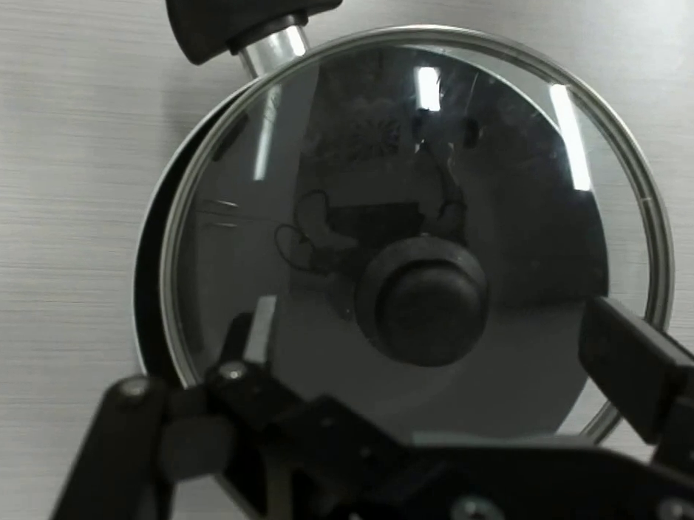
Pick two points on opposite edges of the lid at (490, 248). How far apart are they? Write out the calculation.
Actual size ~ 23.2 cm
Edges: (186, 172), (670, 294)
Size in the image = sqrt((670 - 186)**2 + (294 - 172)**2) = 499 px
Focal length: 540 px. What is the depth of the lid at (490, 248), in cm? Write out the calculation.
Distance from the camera = focal length * actual size / size in the image = 540 * 23.2 / 499 = 25.1 cm
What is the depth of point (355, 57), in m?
0.250
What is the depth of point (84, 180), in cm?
34.8
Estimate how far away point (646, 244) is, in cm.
25.6
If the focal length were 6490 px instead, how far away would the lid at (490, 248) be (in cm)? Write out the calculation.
Distance from the camera = focal length * actual size / size in the image = 6490 * 23.2 / 499 = 301.7 cm
